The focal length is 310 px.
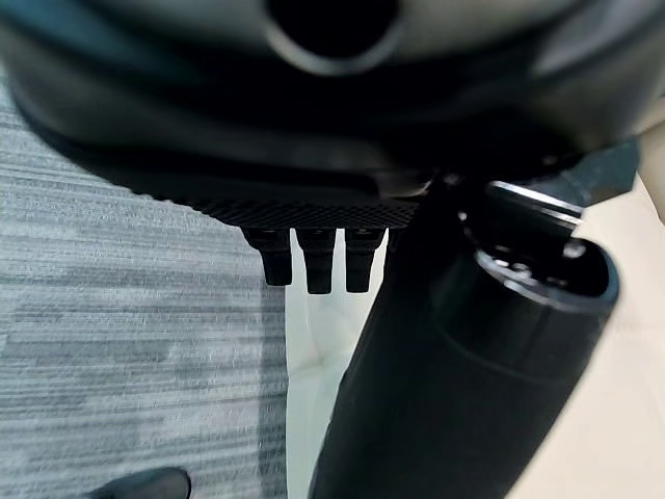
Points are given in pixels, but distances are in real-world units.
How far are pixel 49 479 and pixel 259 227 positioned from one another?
0.614 m

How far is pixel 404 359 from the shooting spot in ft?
0.219

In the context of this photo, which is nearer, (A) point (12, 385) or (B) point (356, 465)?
(B) point (356, 465)

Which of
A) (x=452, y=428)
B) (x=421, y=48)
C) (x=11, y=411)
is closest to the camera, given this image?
(x=421, y=48)

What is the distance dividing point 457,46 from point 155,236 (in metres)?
0.663

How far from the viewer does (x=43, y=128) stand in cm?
5.3

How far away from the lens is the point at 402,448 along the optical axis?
0.071 meters

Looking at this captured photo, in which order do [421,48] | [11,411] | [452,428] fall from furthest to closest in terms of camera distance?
[11,411], [452,428], [421,48]

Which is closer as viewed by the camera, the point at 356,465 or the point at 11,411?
the point at 356,465

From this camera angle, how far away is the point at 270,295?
0.628 m

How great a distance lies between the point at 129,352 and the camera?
0.521 meters

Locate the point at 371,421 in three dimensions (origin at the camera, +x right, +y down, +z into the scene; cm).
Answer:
(0.6, 3.8, 7.5)

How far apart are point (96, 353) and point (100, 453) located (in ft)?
0.487

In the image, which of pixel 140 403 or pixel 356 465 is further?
pixel 140 403

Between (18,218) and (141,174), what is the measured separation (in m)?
0.711

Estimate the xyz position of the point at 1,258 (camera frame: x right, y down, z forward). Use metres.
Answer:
(-0.568, -0.006, 0.509)

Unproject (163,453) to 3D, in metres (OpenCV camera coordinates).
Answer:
(-0.290, 0.302, 0.497)

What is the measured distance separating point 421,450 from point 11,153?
2.727ft

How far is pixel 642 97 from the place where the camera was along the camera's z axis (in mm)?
49

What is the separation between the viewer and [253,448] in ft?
1.781

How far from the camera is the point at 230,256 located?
24.56 inches

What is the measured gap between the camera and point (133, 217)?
58.9 centimetres

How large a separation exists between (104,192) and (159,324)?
27.3 centimetres
